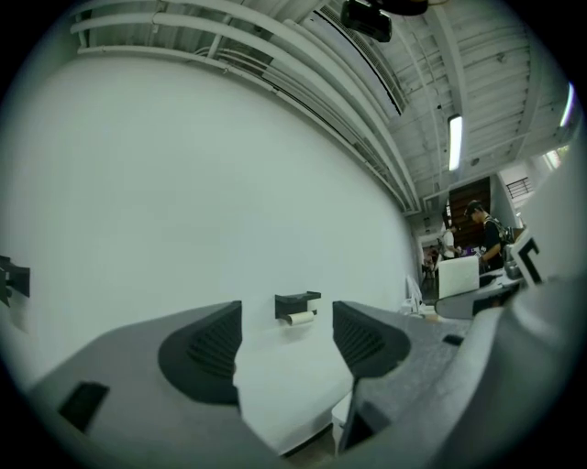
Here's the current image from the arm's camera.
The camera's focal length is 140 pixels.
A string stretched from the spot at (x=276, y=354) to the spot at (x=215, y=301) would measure 12.6 inches.
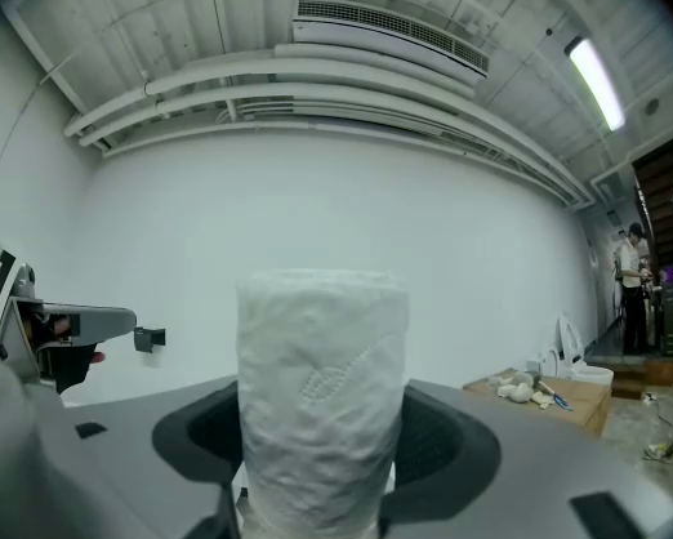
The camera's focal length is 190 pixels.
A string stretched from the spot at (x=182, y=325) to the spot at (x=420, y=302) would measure 55.3 inches.
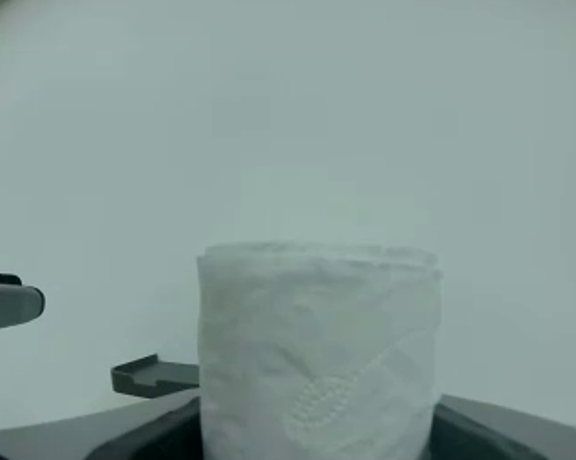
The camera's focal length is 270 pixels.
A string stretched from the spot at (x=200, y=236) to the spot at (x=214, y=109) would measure 7.8 inches.
